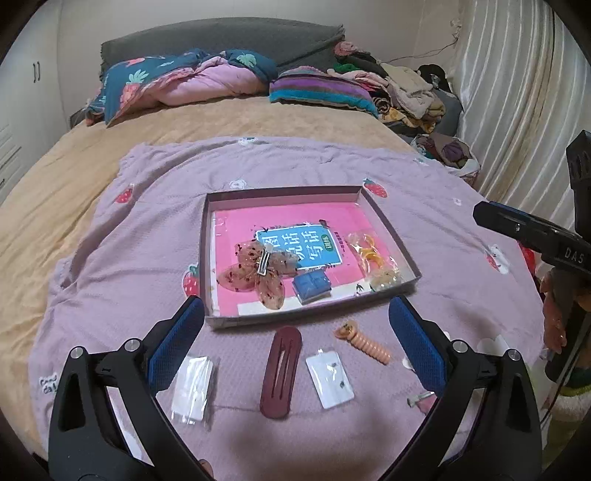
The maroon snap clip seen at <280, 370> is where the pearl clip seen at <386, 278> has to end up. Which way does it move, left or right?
left
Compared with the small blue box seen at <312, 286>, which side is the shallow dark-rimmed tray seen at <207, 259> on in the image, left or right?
left
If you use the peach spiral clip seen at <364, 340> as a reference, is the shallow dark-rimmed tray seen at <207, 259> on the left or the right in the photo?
left
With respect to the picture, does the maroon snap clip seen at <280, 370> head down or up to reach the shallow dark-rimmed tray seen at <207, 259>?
up
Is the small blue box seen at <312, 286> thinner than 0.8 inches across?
no
